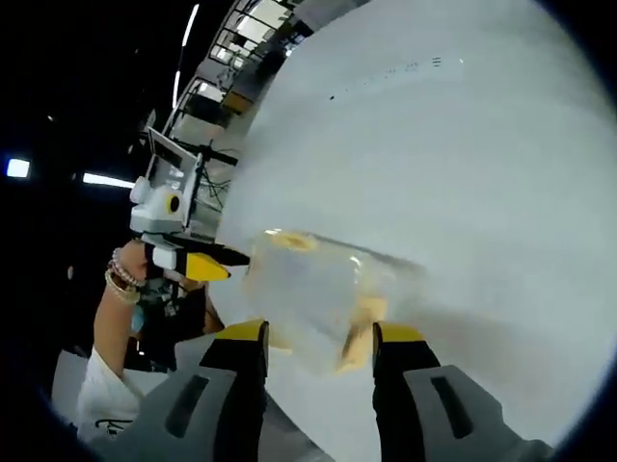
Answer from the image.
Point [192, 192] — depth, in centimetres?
Around 61.3 cm.
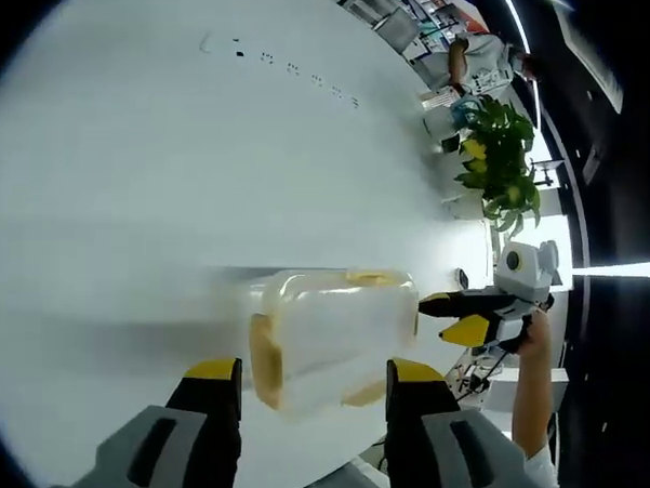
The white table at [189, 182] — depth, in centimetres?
Around 15.7 cm.
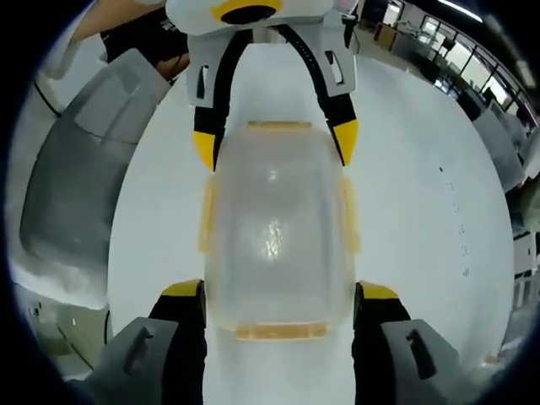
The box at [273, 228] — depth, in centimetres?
Around 15.2 cm.
